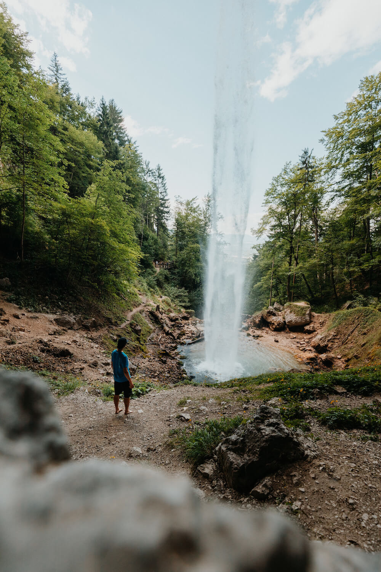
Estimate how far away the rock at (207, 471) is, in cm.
278.3
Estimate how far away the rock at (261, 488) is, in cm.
224.8
